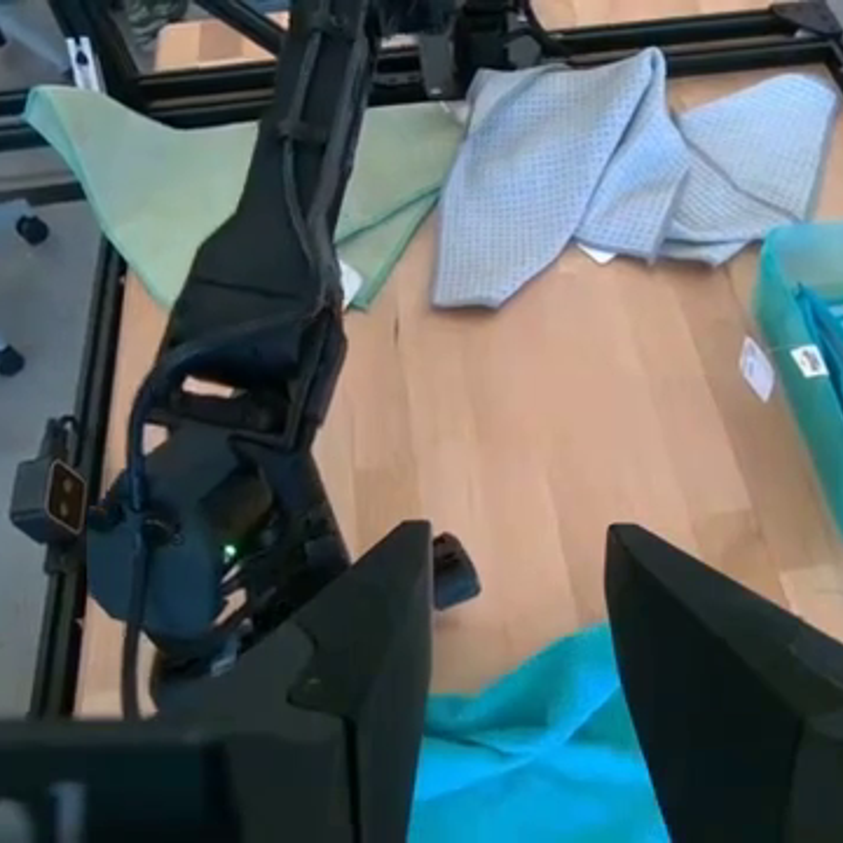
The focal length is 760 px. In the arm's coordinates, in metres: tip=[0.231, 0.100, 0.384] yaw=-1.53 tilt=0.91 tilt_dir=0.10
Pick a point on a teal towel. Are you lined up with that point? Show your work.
Teal towel: pixel (532, 759)
Going straight down, the gripper lands at: (528, 800)
Error right in the image ~ 0.004 m
Error up in the image ~ 0.022 m
Image right, in the arm's axes = (cos(yaw), sin(yaw)) = (cos(-1.53), sin(-1.53)) = (0.041, -0.999)
Image up, in the arm's axes = (-sin(yaw), cos(yaw)) = (0.999, 0.041)
Move = error right * image right + error up * image up = 0.004 * (0.041, -0.999) + 0.022 * (0.999, 0.041) = (0.022, -0.003) m
Goal = tip + move = (0.231, 0.100) + (0.022, -0.003) = (0.253, 0.097) m
Length of the move = sqrt(0.022**2 + (-0.003)**2) = 0.022 m
Lined up (within 0.02 m)? 0.022 >= 0.02, so no
